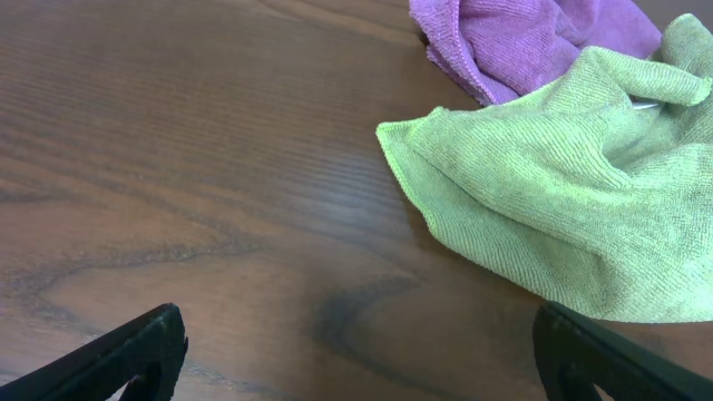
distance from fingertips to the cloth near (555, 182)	14.0 cm
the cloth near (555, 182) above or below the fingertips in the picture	above
